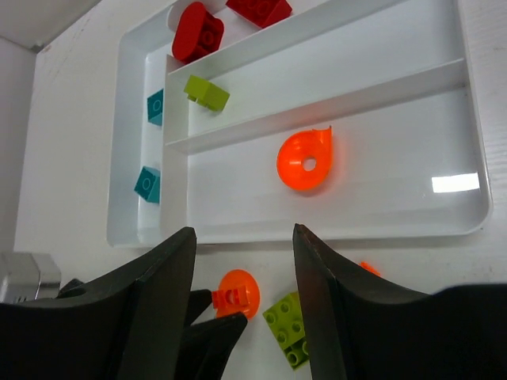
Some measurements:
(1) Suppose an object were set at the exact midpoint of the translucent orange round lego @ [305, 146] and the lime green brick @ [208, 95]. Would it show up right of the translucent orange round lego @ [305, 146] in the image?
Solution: no
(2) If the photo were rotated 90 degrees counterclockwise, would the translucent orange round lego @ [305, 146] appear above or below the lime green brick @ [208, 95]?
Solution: above
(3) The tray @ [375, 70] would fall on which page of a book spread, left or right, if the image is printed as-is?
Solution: right
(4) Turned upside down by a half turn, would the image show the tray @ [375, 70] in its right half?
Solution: no
